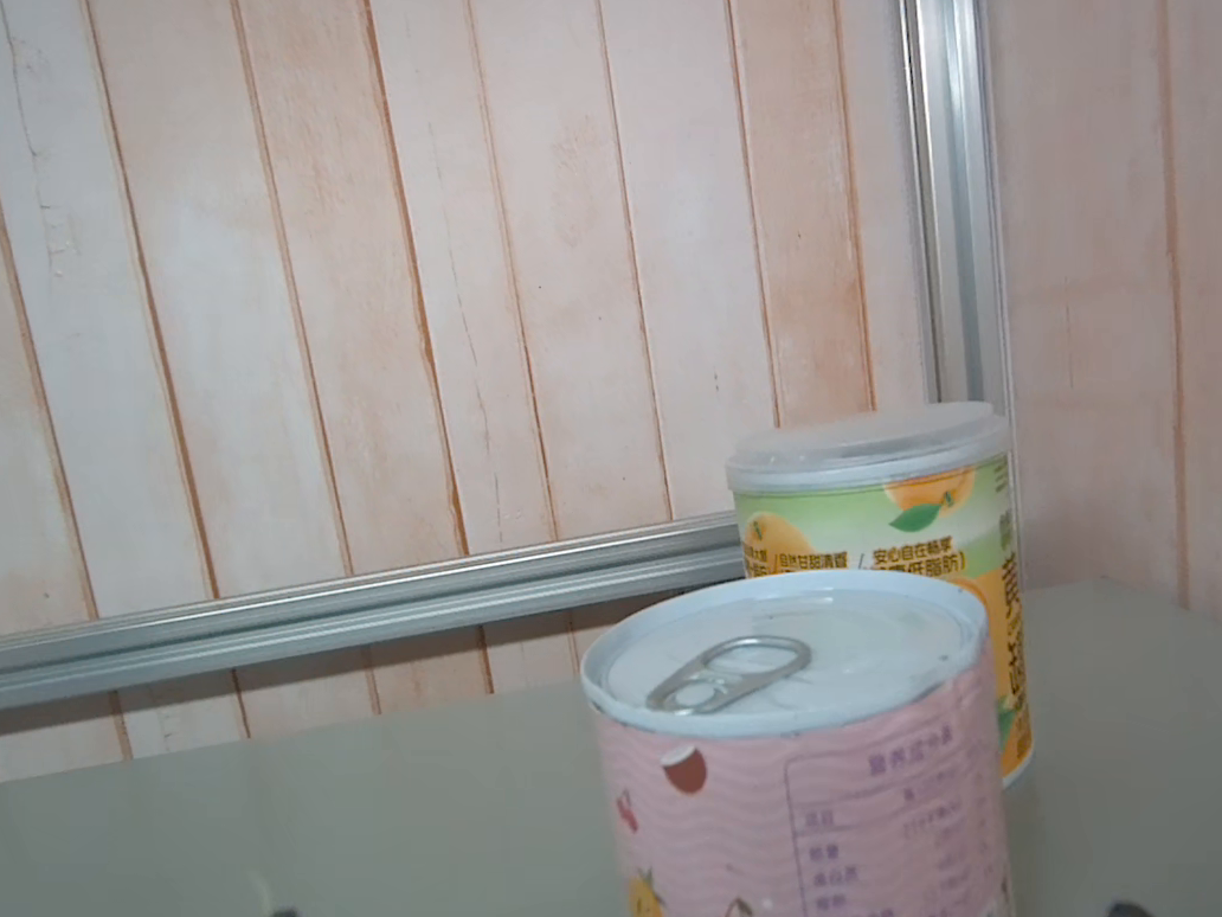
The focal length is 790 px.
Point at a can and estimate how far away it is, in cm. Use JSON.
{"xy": [795, 728], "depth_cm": 11.4}
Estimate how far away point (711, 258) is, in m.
0.436
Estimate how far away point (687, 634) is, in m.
0.159
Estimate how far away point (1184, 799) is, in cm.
18.8
